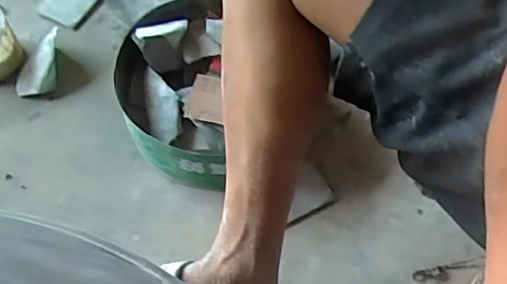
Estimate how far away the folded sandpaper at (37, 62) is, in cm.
77.3
